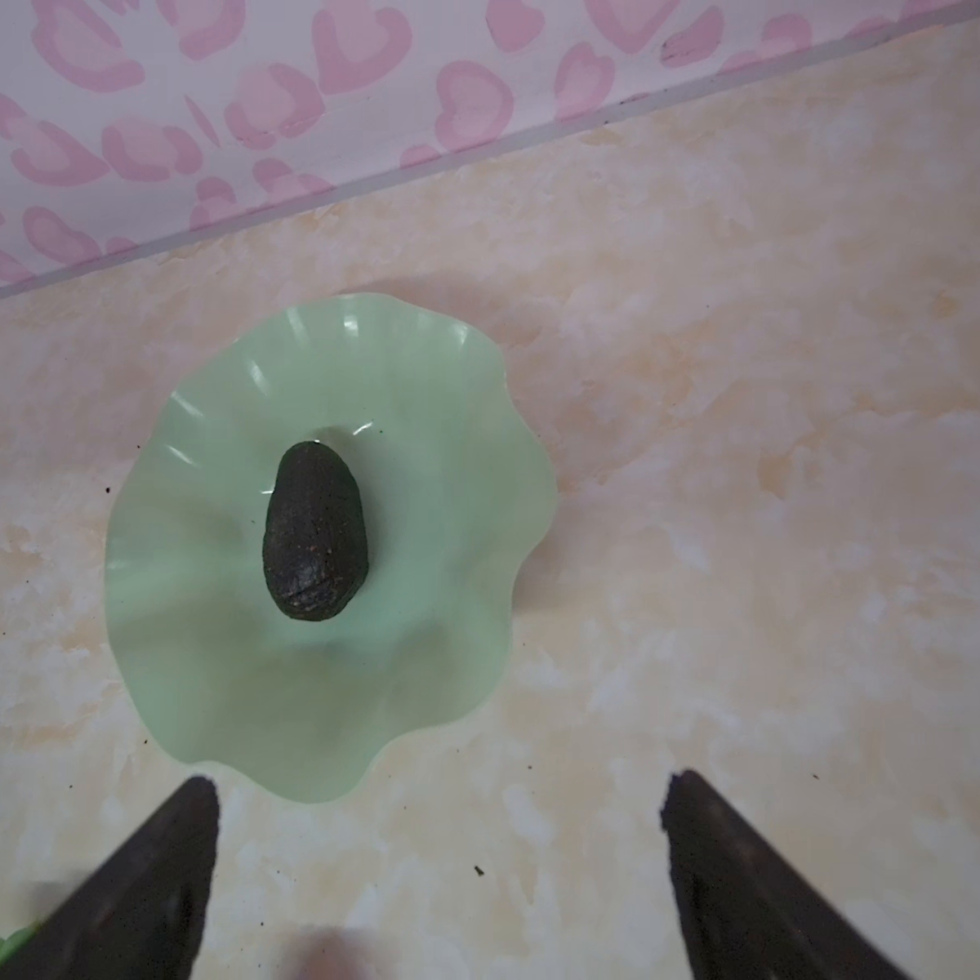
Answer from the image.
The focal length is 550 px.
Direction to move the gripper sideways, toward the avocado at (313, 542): left.
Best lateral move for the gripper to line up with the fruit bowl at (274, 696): left.
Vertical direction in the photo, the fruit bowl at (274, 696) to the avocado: up.
